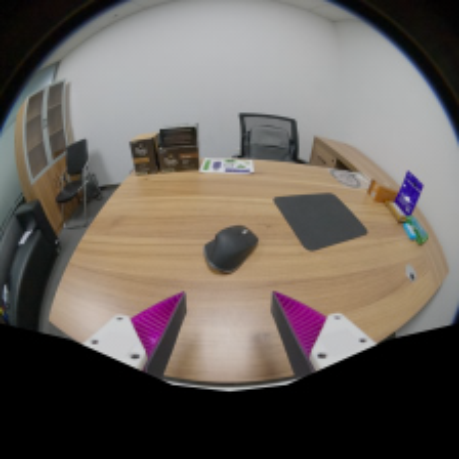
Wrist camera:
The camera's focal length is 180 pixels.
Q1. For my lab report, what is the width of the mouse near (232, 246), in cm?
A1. 6.9 cm

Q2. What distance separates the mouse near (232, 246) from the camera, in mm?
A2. 321 mm

